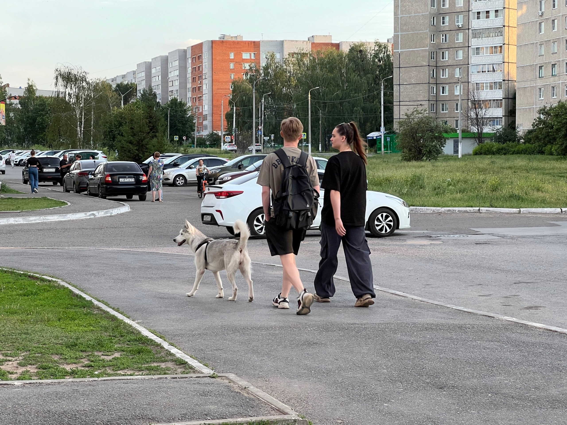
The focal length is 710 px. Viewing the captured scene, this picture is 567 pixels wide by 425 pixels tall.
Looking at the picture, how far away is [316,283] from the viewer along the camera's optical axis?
8.09 meters

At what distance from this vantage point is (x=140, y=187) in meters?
28.7

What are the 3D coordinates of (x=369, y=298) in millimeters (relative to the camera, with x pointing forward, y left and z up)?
(7781, -941, -932)

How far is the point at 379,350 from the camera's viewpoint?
19.2 feet

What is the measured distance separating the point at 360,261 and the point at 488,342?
77.3 inches

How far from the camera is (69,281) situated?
946cm

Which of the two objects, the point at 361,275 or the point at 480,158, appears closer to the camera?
the point at 361,275

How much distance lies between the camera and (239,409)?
4059 millimetres

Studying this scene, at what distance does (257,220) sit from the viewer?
15.2 meters

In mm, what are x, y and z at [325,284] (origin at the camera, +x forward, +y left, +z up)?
(8031, -467, -812)

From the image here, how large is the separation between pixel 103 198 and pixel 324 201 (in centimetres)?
2248

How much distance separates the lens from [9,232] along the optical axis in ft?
54.4

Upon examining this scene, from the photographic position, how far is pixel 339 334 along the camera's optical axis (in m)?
6.49

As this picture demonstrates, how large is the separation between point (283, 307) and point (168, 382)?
316cm

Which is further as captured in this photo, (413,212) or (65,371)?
(413,212)

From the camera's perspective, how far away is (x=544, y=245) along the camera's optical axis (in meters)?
13.5

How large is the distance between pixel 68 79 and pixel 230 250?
248ft

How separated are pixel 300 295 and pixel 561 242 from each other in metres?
8.48

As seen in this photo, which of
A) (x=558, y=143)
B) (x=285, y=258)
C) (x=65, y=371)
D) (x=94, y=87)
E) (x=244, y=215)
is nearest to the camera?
(x=65, y=371)

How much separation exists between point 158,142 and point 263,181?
43701mm

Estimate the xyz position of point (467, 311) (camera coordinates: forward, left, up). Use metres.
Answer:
(7.59, -1.96, -1.05)

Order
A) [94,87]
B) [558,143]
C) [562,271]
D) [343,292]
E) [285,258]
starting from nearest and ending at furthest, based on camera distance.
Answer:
[285,258] → [343,292] → [562,271] → [558,143] → [94,87]

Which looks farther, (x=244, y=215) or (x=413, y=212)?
(x=413, y=212)
